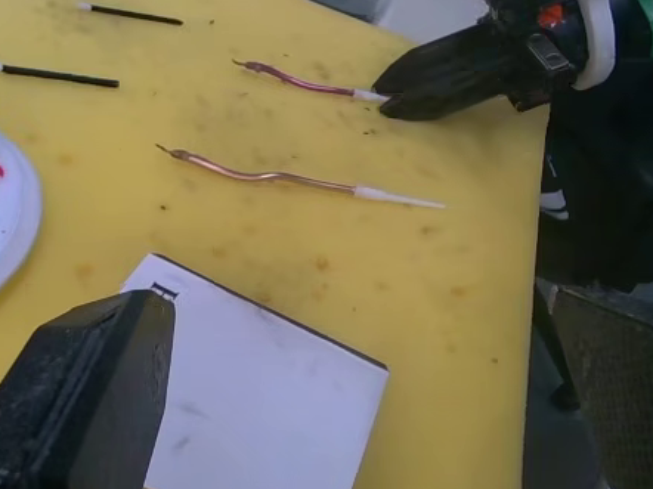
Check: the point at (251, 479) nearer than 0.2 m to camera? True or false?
True
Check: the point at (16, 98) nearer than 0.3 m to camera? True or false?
True
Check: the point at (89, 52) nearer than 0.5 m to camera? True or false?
True
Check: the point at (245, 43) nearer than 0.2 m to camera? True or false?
False
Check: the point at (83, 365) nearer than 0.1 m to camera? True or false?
True
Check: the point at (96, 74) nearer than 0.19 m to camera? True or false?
False
